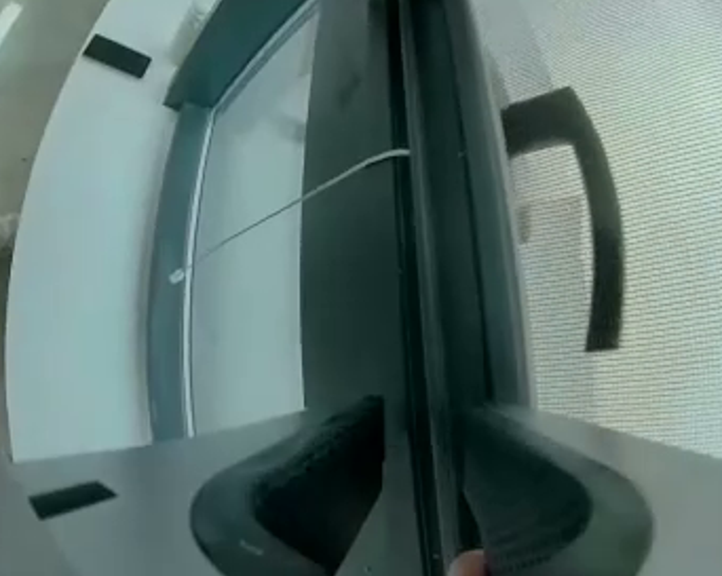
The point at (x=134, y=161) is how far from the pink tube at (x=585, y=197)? There isn't a pink tube in this view.
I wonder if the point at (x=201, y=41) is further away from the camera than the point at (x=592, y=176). yes
